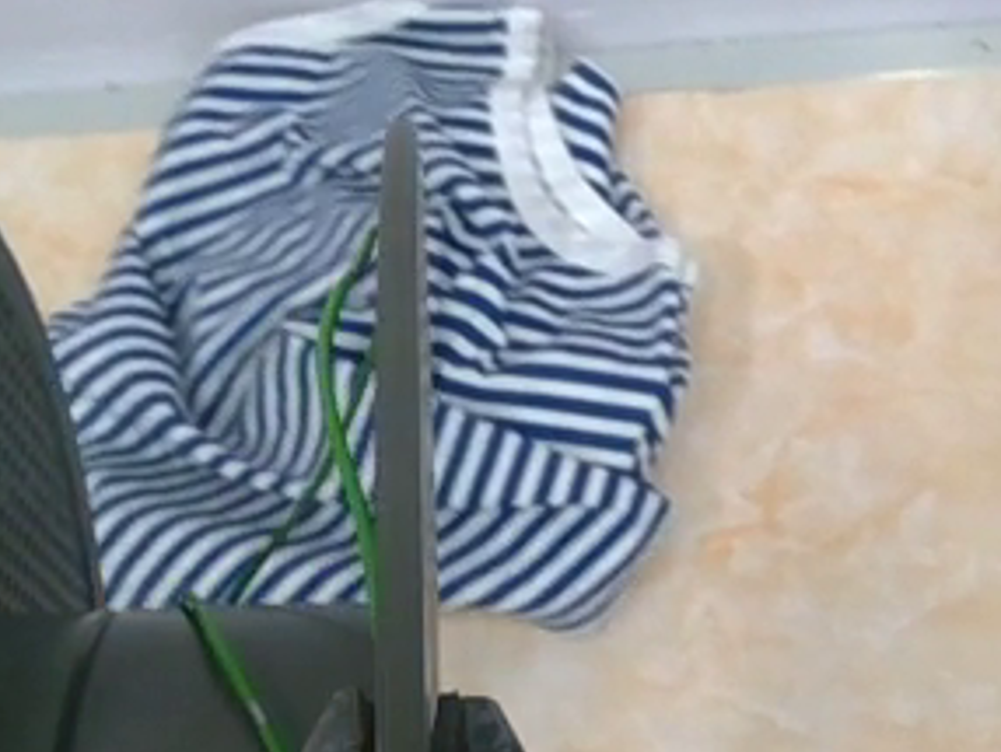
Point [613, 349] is 4.1 centimeters above the table.
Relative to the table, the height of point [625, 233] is 2.2 centimeters.
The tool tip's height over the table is 32.7 centimeters.
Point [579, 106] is 1.9 centimeters above the table.
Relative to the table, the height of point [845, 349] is 0.0 centimeters.
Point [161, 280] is 2.7 centimeters above the table.
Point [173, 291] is 2.8 centimeters above the table.
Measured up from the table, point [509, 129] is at 2.6 centimeters.
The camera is 47.1 centimeters above the table.
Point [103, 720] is 31.3 centimeters above the table.
